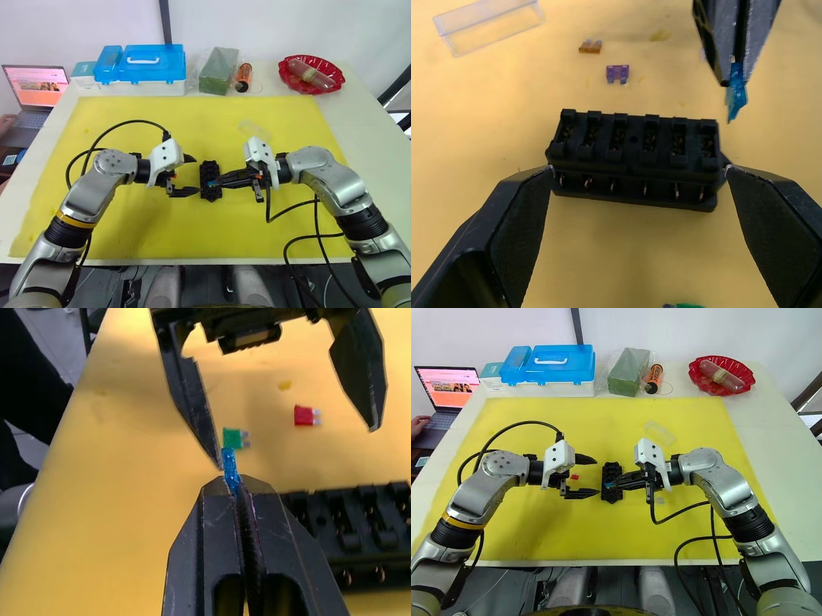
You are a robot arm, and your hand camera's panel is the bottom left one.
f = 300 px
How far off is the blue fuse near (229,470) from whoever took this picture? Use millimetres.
100 mm
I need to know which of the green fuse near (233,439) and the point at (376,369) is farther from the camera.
the green fuse near (233,439)
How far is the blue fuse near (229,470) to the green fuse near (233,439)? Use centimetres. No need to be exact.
12 cm
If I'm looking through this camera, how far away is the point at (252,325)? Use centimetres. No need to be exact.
17 cm
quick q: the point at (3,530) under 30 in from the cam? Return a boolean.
true
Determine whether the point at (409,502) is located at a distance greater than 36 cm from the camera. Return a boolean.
false
